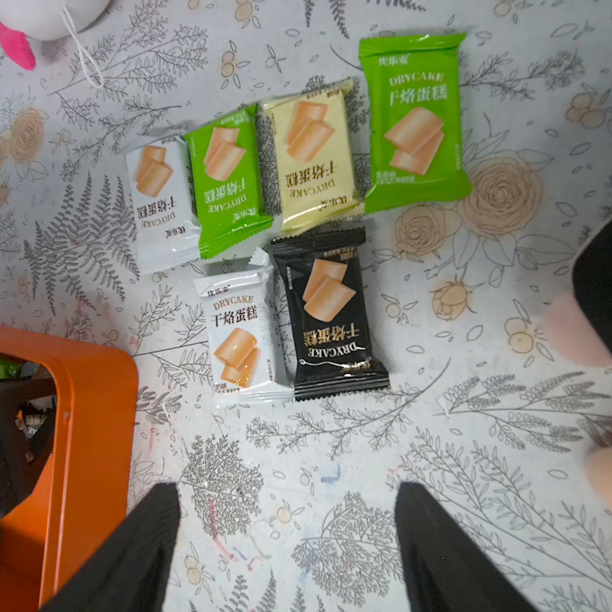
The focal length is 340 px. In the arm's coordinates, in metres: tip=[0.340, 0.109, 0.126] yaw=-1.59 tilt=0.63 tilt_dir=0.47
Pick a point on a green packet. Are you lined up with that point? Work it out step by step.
Green packet: pixel (409, 65)
Going straight down, the gripper lands at: (350, 416)
Error right in the picture ≈ 0.036 m
Error up in the picture ≈ 0.174 m
Picture right, in the arm's axes = (cos(yaw), sin(yaw)) = (cos(-1.59), sin(-1.59)) = (-0.019, -1.000)
Picture up, in the arm's axes = (-sin(yaw), cos(yaw)) = (1.000, -0.019)
Move = error right × picture right + error up × picture up = 0.036 × (-0.019, -1.000) + 0.174 × (1.000, -0.019) = (0.173, -0.039) m
Target = tip + move = (0.340, 0.109) + (0.173, -0.039) = (0.513, 0.070) m
Distance to move = √(0.173² + (-0.039)²) = 0.177 m
Lined up (within 0.02 m)? 0.177 ≥ 0.02, so no
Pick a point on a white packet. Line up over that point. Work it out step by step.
White packet: pixel (246, 345)
Going straight down, the gripper lands at: (350, 416)
Error right in the picture ≈ -0.060 m
Error up in the picture ≈ 0.037 m
Picture right, in the arm's axes = (cos(yaw), sin(yaw)) = (cos(-1.59), sin(-1.59)) = (-0.019, -1.000)
Picture up, in the arm's axes = (-sin(yaw), cos(yaw)) = (1.000, -0.019)
Move = error right × picture right + error up × picture up = -0.060 × (-0.019, -1.000) + 0.037 × (1.000, -0.019) = (0.038, 0.059) m
Target = tip + move = (0.340, 0.109) + (0.038, 0.059) = (0.378, 0.168) m
Distance to move = √(0.038² + 0.059²) = 0.070 m
Lined up before moving (within 0.02 m)? 0.070 ≥ 0.02, so no
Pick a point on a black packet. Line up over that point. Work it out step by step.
Black packet: pixel (337, 366)
Going straight down, the gripper lands at: (350, 416)
Error right in the picture ≈ -0.005 m
Error up in the picture ≈ 0.027 m
Picture right, in the arm's axes = (cos(yaw), sin(yaw)) = (cos(-1.59), sin(-1.59)) = (-0.019, -1.000)
Picture up, in the arm's axes = (-sin(yaw), cos(yaw)) = (1.000, -0.019)
Move = error right × picture right + error up × picture up = -0.005 × (-0.019, -1.000) + 0.027 × (1.000, -0.019) = (0.027, 0.004) m
Target = tip + move = (0.340, 0.109) + (0.027, 0.004) = (0.367, 0.113) m
Distance to move = √(0.027² + 0.004²) = 0.027 m
Lined up before moving (within 0.02 m)? 0.027 ≥ 0.02, so no
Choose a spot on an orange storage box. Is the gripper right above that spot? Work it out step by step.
Orange storage box: pixel (51, 532)
Going straight down, the gripper lands at: (350, 416)
Error right in the picture ≈ -0.163 m
Error up in the picture ≈ -0.063 m
Picture right, in the arm's axes = (cos(yaw), sin(yaw)) = (cos(-1.59), sin(-1.59)) = (-0.019, -1.000)
Picture up, in the arm's axes = (-sin(yaw), cos(yaw)) = (1.000, -0.019)
Move = error right × picture right + error up × picture up = -0.163 × (-0.019, -1.000) + (-0.063) × (1.000, -0.019) = (-0.060, 0.164) m
Target = tip + move = (0.340, 0.109) + (-0.060, 0.164) = (0.280, 0.273) m
Distance to move = √((-0.060)² + 0.164²) = 0.175 m
Lined up (within 0.02 m)? 0.175 ≥ 0.02, so no
